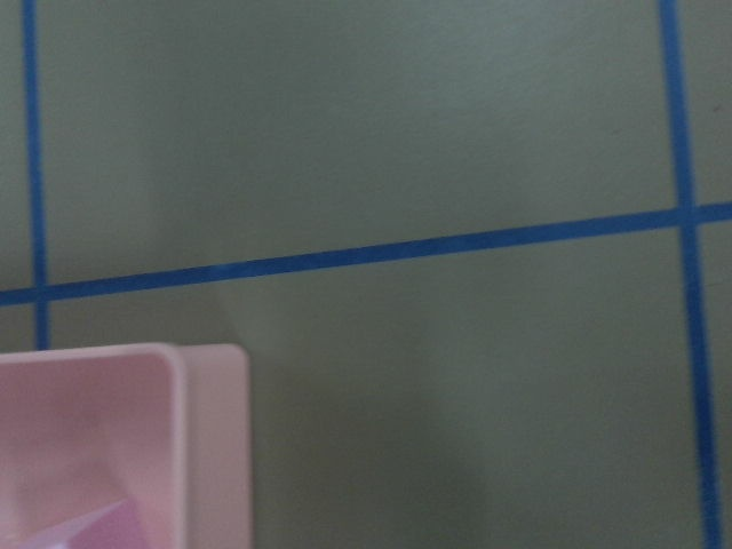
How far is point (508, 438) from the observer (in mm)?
311

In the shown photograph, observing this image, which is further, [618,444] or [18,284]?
[18,284]

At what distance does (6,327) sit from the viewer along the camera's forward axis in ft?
1.178

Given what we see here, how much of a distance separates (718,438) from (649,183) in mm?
148

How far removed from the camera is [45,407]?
347 millimetres

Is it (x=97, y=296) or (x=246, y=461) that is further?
(x=97, y=296)

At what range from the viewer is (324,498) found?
0.320 m

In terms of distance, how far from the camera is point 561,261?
1.007 ft

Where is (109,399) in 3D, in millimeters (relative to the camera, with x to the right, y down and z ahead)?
(-166, 82, 341)

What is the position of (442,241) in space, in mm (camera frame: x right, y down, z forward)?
(46, -19, 319)

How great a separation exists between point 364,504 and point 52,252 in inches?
10.40

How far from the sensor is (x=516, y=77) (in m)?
0.314

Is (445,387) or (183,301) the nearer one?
(445,387)

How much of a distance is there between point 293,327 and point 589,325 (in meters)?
0.176

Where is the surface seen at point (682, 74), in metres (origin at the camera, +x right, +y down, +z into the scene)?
(0.180, -0.113, 0.300)

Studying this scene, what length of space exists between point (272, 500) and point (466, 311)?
0.166 meters

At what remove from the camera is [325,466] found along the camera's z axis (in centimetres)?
32.2

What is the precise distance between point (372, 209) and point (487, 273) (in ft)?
0.262

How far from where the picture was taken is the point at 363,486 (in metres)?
0.319

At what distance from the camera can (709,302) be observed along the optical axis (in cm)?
29.4

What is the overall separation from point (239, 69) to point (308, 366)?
0.643 feet
